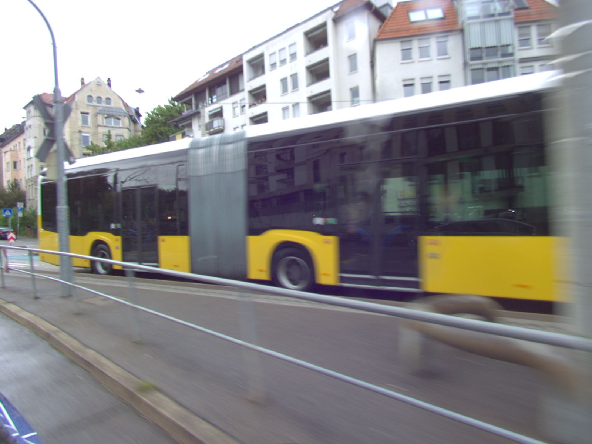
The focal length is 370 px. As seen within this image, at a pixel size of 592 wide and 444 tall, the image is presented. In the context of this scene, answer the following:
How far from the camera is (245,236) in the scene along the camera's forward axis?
732 cm

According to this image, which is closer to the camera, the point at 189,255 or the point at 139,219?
the point at 189,255

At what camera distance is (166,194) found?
11.8 meters

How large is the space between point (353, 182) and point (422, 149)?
1.60m

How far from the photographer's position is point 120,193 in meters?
9.31

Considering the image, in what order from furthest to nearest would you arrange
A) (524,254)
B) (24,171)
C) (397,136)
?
(24,171) → (397,136) → (524,254)

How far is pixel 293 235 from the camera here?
6.74 metres

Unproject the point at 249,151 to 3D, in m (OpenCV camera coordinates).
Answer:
(-0.94, -1.38, 7.45)

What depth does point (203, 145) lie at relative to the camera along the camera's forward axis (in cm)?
797

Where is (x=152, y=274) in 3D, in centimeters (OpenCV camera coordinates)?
(-398, 141, 1017)

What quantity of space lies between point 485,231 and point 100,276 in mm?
8295

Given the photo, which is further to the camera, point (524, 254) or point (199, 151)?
point (199, 151)

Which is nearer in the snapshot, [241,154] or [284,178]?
[241,154]

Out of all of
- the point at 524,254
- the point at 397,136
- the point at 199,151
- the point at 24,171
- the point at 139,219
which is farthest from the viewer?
the point at 24,171

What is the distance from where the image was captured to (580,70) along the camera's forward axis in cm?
279

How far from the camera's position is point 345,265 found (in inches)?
248

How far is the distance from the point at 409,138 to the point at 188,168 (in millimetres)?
4729

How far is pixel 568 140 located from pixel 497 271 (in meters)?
2.71

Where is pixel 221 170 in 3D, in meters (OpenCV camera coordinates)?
(-1.56, -1.04, 7.69)

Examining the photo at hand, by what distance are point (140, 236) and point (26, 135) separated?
6651 centimetres

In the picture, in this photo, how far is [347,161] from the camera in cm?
622

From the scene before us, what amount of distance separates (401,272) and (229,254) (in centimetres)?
351

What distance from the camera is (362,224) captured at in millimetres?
6176
